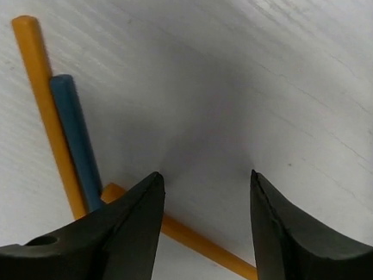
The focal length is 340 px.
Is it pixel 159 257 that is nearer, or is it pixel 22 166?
pixel 22 166

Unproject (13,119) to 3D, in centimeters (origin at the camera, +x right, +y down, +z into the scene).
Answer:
(-6.8, -0.8, 14.1)

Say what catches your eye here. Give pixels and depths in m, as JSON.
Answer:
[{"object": "blue chopstick", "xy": [80, 136], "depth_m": 0.141}]

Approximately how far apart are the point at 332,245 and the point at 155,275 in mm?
130

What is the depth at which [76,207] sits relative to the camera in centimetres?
15.6

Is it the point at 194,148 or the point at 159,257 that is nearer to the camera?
the point at 194,148

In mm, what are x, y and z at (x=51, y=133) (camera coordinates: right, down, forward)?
(-54, -2, 140)

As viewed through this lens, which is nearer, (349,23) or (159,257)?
(349,23)

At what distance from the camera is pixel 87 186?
0.151 metres

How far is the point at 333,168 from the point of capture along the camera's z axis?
0.488 ft

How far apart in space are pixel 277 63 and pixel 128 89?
5.9 centimetres

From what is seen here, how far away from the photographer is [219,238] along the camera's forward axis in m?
0.168

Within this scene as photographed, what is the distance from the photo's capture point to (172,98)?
136mm

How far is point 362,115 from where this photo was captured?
137mm

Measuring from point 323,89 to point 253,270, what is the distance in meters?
0.103

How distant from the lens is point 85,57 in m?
0.129

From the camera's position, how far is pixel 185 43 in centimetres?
12.6

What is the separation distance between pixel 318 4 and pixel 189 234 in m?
0.116
